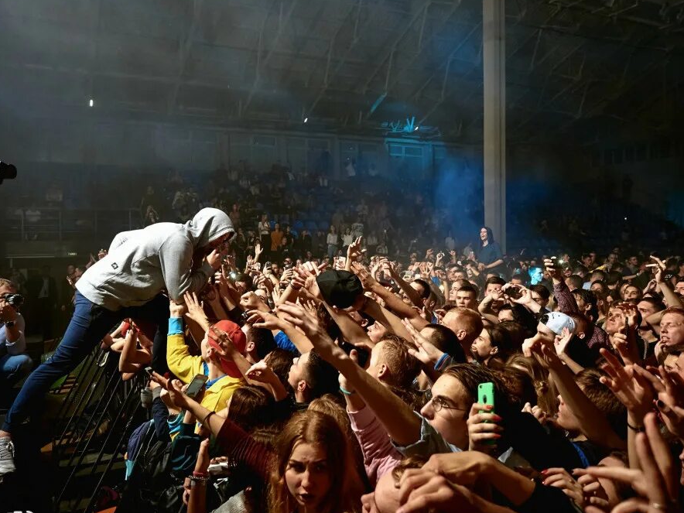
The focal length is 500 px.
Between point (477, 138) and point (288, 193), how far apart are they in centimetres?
930

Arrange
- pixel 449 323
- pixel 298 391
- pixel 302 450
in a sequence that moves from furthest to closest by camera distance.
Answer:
1. pixel 449 323
2. pixel 298 391
3. pixel 302 450

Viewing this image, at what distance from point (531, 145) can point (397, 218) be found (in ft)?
29.7

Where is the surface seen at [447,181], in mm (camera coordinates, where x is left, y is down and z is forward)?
(-4290, -3058, 20463)

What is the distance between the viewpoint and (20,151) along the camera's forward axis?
13.7m

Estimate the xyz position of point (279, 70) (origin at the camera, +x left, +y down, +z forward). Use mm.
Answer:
(1981, -5879, 15753)

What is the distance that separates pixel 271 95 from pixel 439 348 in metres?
15.6

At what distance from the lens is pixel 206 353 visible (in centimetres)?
268

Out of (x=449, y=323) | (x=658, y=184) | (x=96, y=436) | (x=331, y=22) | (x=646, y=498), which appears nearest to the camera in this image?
(x=646, y=498)

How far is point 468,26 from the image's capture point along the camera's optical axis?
1542 centimetres

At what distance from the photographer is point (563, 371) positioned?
2.07 metres

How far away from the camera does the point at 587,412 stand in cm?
208

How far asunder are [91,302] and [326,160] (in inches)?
657

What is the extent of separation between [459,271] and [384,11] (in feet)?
32.2

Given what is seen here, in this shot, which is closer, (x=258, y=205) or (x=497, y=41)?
(x=497, y=41)

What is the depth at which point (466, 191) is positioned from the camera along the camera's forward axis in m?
19.8

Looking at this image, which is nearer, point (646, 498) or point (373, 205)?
point (646, 498)

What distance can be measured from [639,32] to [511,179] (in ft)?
22.8

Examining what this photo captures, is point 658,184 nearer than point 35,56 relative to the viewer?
No

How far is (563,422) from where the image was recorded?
7.41ft

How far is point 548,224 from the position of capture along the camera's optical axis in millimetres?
19122

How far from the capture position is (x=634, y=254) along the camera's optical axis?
16.4 metres

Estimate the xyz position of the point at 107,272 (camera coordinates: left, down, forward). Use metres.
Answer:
(1.37, 0.09, 2.87)
